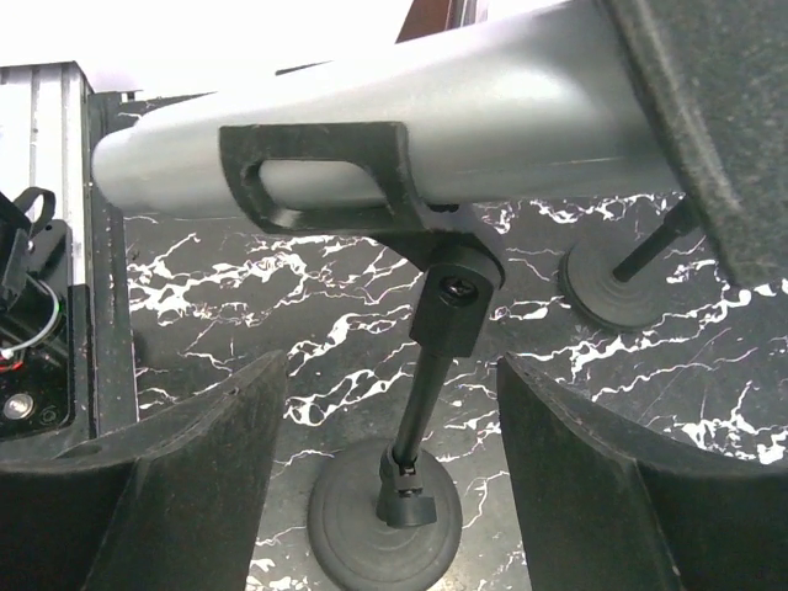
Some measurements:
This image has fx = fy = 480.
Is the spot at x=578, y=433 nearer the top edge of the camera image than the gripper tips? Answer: No.
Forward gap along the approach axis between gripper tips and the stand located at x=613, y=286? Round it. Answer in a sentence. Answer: The approach depth from the fingertips to the stand located at x=613, y=286 is about 0.23 metres.
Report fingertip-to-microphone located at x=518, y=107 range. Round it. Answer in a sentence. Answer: The gap between the jaw tips and the microphone located at x=518, y=107 is about 0.09 metres.
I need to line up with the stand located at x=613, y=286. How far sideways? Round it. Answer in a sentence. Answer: For the fingers to line up with the stand located at x=613, y=286, the hand should shift 0.22 metres to the right.
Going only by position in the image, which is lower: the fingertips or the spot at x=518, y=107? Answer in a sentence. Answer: In the image, the fingertips appear lower than the spot at x=518, y=107.
